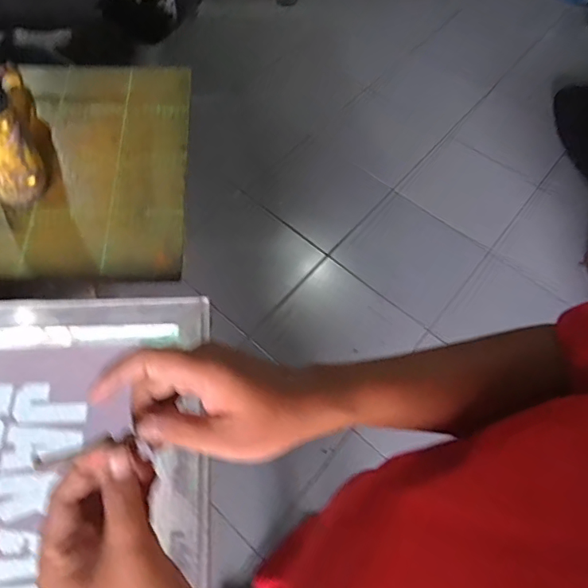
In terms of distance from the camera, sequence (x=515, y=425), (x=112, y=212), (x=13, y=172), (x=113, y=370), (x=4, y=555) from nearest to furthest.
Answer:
(x=113, y=370) < (x=515, y=425) < (x=4, y=555) < (x=13, y=172) < (x=112, y=212)

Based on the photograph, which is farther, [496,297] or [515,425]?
[496,297]

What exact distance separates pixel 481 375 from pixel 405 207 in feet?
5.042

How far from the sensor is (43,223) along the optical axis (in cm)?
63.1

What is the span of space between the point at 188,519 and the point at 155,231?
0.346m

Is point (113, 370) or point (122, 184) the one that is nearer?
point (113, 370)

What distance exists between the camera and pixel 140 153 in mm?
702

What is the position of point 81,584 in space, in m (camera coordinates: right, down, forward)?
(-0.113, 0.151, 0.277)

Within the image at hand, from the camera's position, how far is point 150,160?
0.701 meters

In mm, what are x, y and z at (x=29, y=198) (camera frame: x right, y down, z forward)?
(-350, -127, 631)

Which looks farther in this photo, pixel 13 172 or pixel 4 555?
pixel 13 172

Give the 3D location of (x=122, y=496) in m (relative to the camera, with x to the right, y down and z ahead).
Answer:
(-0.095, 0.109, 0.285)

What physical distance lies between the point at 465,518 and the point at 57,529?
8.83 inches

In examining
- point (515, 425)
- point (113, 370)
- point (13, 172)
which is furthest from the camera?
point (13, 172)

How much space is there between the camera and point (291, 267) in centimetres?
175.9

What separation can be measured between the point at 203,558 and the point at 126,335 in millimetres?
236

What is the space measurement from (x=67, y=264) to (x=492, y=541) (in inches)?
21.22

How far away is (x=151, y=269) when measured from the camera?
24.82 inches

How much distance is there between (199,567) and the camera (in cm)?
47.1

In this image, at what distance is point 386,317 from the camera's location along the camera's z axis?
5.350ft

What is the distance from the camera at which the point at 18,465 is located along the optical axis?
1.666 feet

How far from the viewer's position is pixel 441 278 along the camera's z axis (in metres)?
1.839

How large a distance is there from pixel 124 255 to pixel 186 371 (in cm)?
37.7
